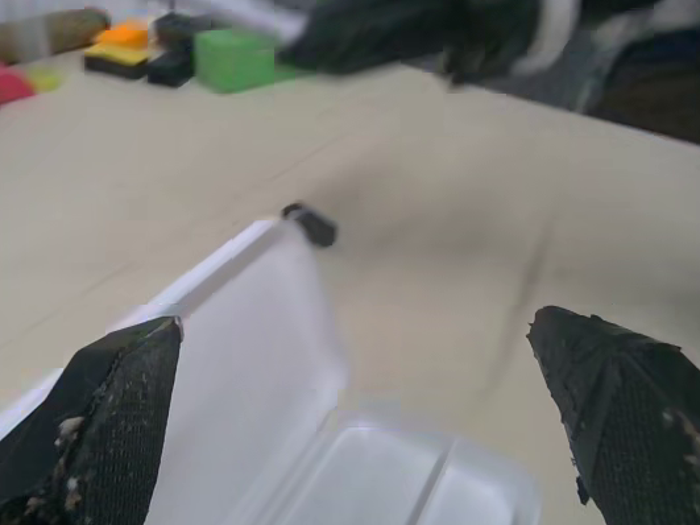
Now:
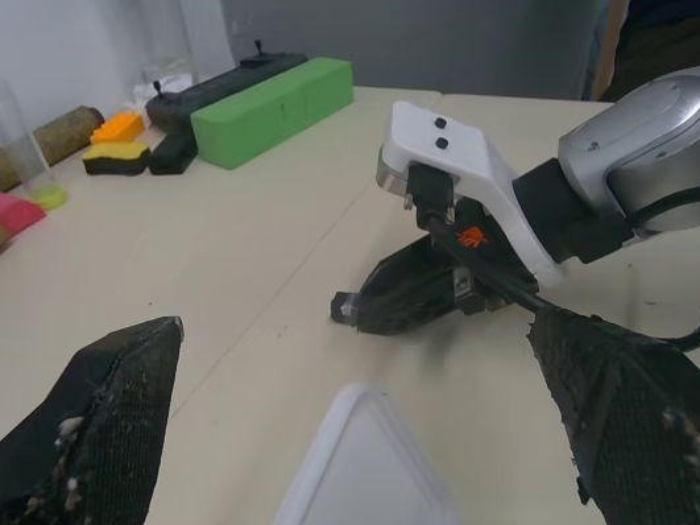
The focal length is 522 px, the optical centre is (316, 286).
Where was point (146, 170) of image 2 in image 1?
[143, 79]
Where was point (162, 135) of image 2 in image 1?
[164, 50]
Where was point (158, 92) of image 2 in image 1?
[170, 12]
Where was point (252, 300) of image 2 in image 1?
[214, 200]
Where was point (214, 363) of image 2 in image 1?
[166, 241]
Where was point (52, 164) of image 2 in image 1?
[54, 53]
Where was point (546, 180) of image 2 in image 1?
moved
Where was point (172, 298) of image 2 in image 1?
[140, 185]
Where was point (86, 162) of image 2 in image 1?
[86, 58]
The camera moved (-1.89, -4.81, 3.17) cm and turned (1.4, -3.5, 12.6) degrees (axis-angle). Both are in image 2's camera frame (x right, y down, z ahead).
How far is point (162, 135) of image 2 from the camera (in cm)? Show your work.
Same point in image 1: (164, 50)
Lens distortion: small
Corrected for the turn = (164, 50) rotated by (-1.4, 3.5, -12.6) degrees = (154, 103)
Shift in y = 103 - 135 = -32 px
Pixels from centre = 103 - 286 = -183 px
Depth = (focal length * move down - pixels from centre * move ahead) / shift = (522 * (-4.81) - (-183) * 3.17) / (-32) = (-2510.82 - (-580.11)) / (-32) = -1930.71 / (-32) = 60.3 cm
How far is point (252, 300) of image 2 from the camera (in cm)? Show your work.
Same point in image 1: (214, 200)
Lens distortion: small
Corrected for the turn = (214, 200) rotated by (-1.4, 3.5, -12.6) degrees = (232, 234)
Shift in y = 234 - 300 = -66 px
Pixels from centre = 234 - 286 = -52 px
Depth = (focal length * move down - pixels from centre * move ahead) / shift = (522 * (-4.81) - (-52) * 3.17) / (-66) = (-2510.82 - (-164.84)) / (-66) = -2345.98 / (-66) = 35.5 cm
